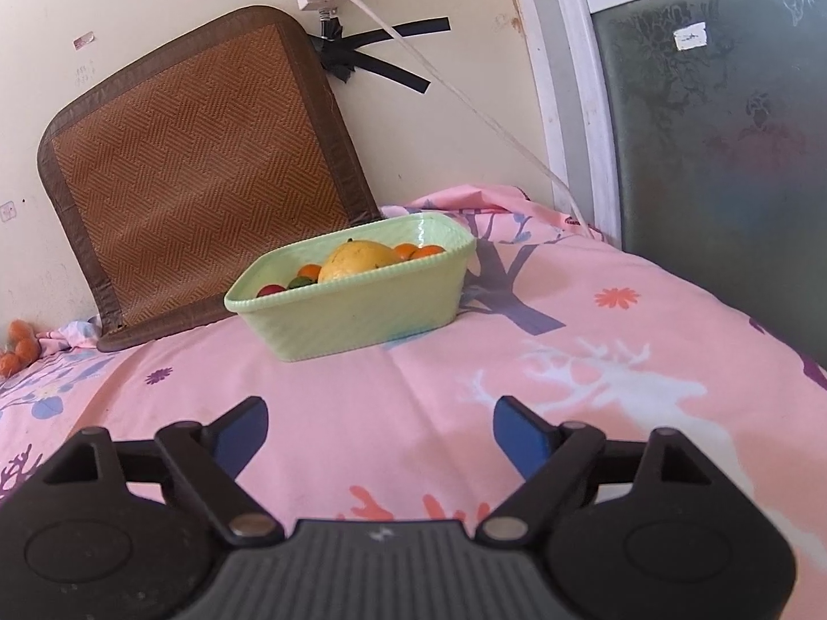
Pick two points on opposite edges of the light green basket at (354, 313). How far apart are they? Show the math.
Physical size ≈ 15.6 cm
Edge pixels: (243, 319), (475, 252)
Size in pixels = √((475 − 243)² + (319 − 252)²) = 241 px
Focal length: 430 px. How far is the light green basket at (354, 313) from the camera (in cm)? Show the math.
Depth = focal length × physical size / size in pixels = 430 × 15.6 / 241 = 27.8 cm
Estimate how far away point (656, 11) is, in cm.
25.6
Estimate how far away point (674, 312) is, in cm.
22.0
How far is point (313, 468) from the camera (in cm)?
18.6
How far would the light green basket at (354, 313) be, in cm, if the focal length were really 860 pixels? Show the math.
Depth = focal length × physical size / size in pixels = 860 × 15.6 / 241 = 55.7 cm
